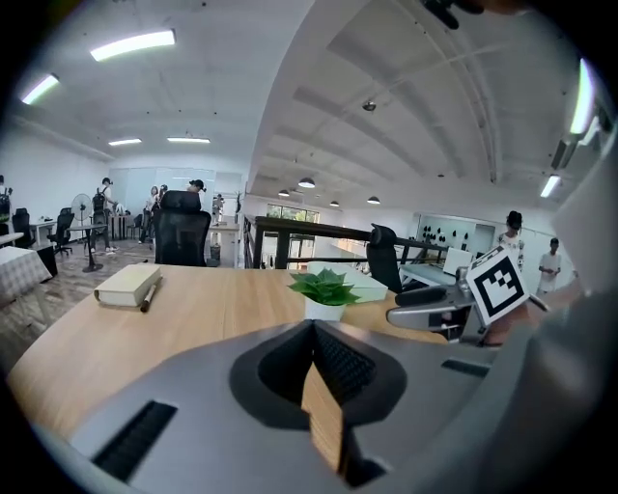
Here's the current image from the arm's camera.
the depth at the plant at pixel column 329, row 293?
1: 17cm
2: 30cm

2

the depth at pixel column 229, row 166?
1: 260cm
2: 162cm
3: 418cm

3

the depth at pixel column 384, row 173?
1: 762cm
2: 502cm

2

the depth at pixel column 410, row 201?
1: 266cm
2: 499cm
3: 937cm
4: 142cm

2

